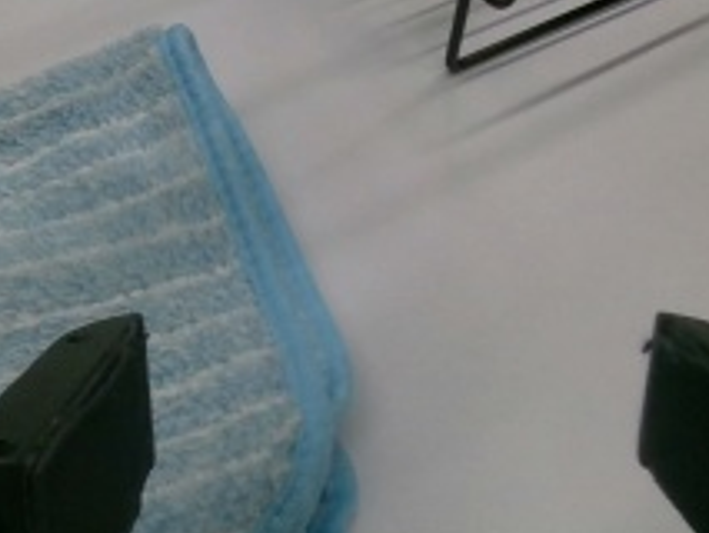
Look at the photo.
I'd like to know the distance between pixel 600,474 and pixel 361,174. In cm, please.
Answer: 11
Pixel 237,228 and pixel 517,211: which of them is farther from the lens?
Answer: pixel 517,211
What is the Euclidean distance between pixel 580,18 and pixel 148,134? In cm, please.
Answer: 18
